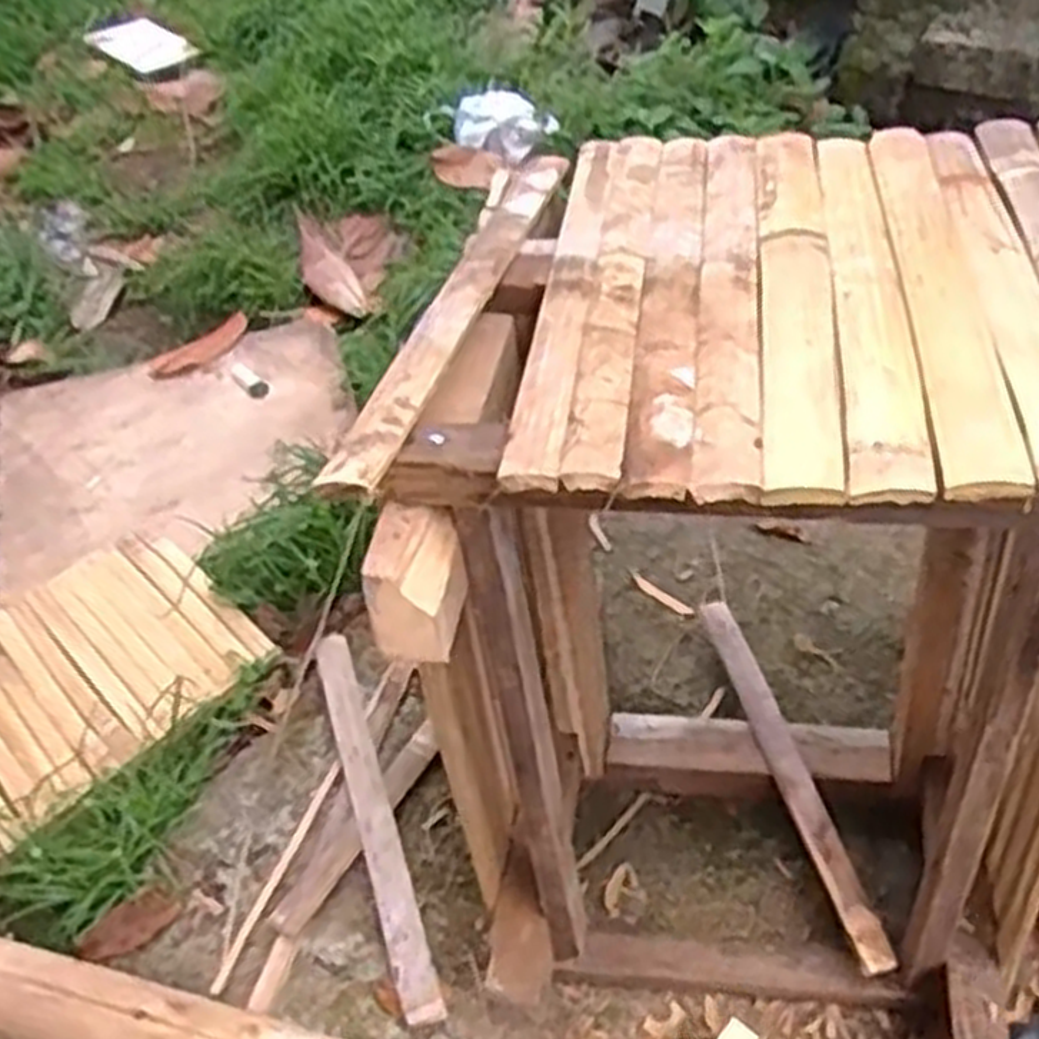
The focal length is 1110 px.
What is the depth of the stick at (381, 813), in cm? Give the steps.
Edge pixels: (326, 636), (428, 1026)
Real span ≈ 35.0 cm
Span in the image = √((428 − 326)² + (1026 − 636)²) = 403 px
Distance from the camera = focal length × real span / span in the image = 1110 × 35.0 / 403 = 96.4 cm
